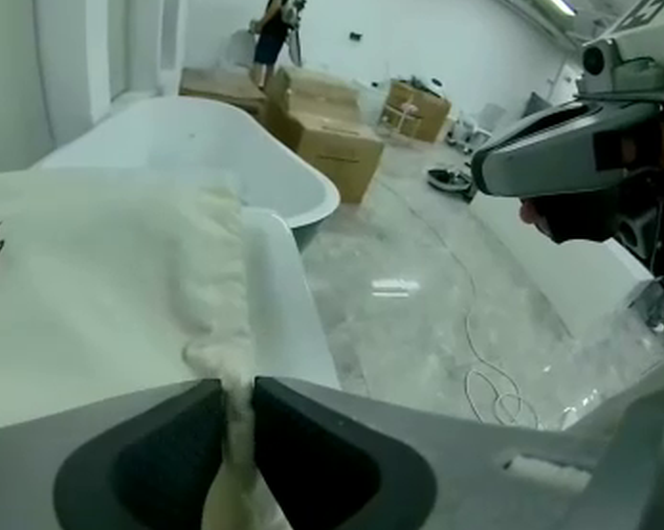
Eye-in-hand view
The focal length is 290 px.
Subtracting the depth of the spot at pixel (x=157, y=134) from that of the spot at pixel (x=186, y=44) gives 1609 millimeters.
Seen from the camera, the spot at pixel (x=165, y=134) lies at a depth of 1158 millimeters.
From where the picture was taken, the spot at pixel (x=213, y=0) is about 2473 millimeters away.
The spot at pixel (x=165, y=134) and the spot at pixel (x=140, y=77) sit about 635 millimeters from each other.
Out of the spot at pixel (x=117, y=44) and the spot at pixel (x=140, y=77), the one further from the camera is the spot at pixel (x=140, y=77).
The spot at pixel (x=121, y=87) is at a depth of 1194 millimeters.
